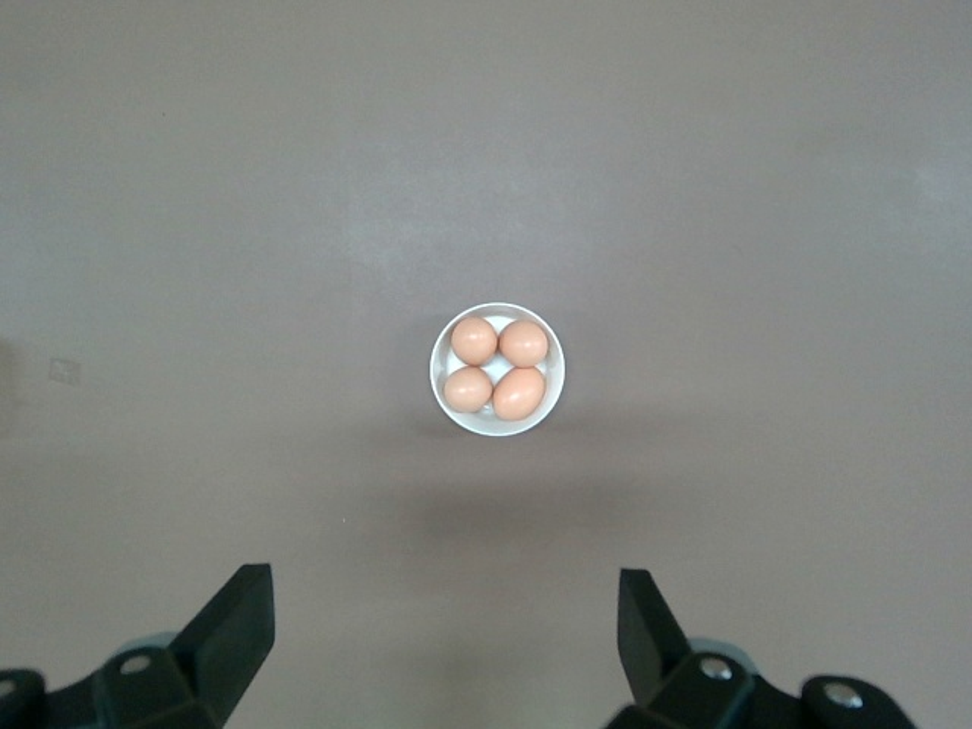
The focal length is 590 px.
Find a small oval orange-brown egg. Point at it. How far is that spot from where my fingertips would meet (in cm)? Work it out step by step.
Where the fingertips would meet: at (451, 580), depth ~ 16.4 cm
Small oval orange-brown egg: at (518, 394), depth ~ 52.4 cm
Forward = object depth - fingertip depth = 52.4 - 16.4 = 36.0 cm
Right of the fingertips ~ 3.6 cm
Down from the fingertips ~ -3.6 cm
Straight-line distance = sqrt(forward**2 + right**2 + down**2) = sqrt(36.0**2 + 3.6**2 + (-3.6)**2) = 36.4 cm
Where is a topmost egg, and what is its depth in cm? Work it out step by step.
Position in the image: (524, 345)
Opposite edges: (500, 343), (547, 343)
Size in pixels = 547 - 500 = 47 px
Physical size ~ 4.2 cm
Distance from the camera = focal length * physical size / size in pixels = 590 * 4.2 / 47 = 52.7 cm
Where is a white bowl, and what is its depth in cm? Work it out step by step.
Position in the image: (497, 312)
Opposite edges: (430, 369), (564, 369)
Size in pixels = 564 - 430 = 134 px
Physical size ~ 12.1 cm
Distance from the camera = focal length * physical size / size in pixels = 590 * 12.1 / 134 = 53.3 cm
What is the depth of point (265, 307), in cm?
56.1
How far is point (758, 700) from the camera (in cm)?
10.0
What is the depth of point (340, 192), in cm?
55.1
